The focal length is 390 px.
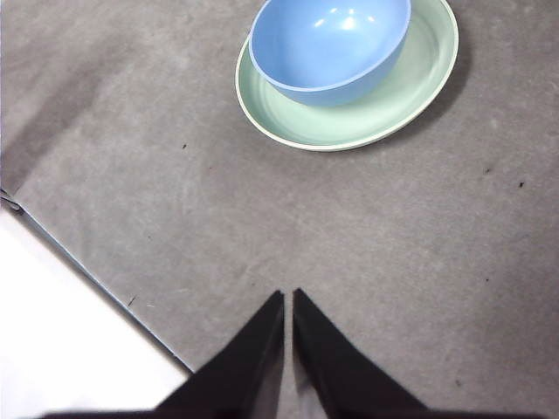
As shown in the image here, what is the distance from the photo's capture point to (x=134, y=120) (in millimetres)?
436

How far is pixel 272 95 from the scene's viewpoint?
379mm

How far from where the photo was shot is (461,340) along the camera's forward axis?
26.4cm

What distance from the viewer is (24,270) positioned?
40.1 cm

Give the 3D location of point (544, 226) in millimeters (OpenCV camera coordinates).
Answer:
(179, 13, 274)

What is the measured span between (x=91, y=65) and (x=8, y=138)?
0.137m

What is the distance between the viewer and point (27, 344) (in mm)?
365

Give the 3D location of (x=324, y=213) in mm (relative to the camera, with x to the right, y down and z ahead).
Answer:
(32, 4, 327)

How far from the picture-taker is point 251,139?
381mm

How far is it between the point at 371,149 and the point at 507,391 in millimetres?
199

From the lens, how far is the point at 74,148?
447mm

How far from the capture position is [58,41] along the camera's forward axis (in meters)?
0.539

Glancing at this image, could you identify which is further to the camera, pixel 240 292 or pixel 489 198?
pixel 240 292

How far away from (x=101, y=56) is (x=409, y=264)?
0.448 metres

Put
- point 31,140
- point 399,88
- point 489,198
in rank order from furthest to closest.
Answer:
point 31,140 → point 399,88 → point 489,198

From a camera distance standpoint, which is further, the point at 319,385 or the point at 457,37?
the point at 457,37

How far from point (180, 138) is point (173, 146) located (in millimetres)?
11
